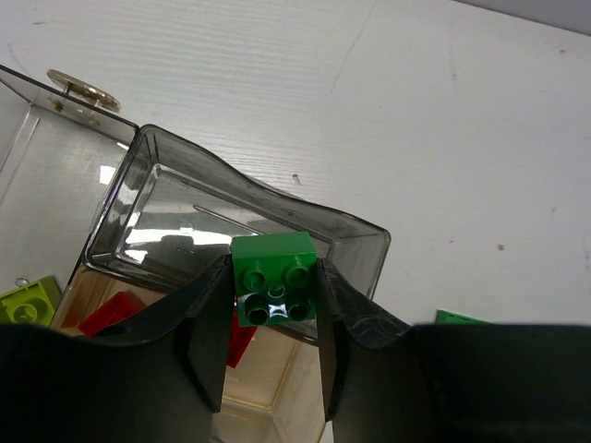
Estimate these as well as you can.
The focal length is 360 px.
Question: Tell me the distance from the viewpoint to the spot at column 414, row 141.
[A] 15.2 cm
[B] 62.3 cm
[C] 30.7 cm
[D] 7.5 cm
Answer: [C]

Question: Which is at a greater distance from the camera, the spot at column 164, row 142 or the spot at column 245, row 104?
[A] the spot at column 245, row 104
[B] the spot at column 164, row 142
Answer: [A]

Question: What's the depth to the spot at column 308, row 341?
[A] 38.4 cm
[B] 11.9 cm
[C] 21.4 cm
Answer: [C]

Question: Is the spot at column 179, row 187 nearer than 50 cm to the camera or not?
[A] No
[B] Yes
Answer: [B]

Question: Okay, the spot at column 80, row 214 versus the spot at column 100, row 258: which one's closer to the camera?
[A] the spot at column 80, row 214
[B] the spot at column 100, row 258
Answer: [B]

